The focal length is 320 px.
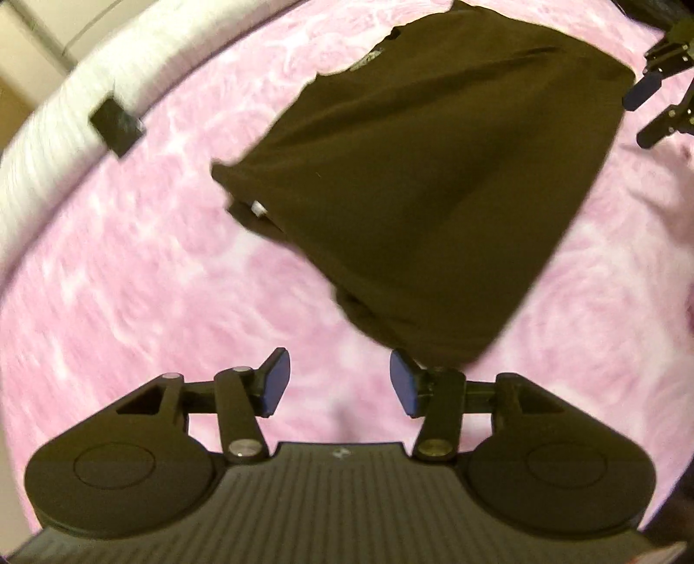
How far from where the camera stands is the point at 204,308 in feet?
0.941

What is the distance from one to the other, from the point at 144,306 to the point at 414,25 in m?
0.518

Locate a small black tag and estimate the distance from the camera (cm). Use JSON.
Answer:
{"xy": [116, 126], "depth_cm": 45.9}

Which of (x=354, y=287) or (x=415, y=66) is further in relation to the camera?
(x=415, y=66)

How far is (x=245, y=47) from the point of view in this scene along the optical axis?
0.491 meters

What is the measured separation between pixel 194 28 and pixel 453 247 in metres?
0.660

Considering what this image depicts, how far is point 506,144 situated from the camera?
0.244 metres

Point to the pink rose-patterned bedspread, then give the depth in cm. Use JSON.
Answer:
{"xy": [152, 282], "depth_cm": 32.2}

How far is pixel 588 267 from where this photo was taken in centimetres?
19.7

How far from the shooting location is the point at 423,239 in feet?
0.763

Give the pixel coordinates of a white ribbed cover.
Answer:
(65, 121)

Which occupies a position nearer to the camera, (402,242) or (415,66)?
(402,242)

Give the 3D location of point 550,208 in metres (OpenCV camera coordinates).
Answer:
(0.162, -0.053, 0.211)

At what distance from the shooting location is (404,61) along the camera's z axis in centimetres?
33.1

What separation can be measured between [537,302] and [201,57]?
711mm

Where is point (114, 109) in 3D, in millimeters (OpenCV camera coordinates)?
(-455, -334, 455)

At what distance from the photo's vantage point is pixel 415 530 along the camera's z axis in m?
0.038

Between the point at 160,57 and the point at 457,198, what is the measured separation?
63.0 cm

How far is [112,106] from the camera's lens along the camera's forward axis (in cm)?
45.3

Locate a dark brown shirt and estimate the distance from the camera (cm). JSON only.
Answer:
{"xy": [433, 174], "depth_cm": 25.0}

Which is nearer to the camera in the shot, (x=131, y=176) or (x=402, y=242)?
(x=402, y=242)
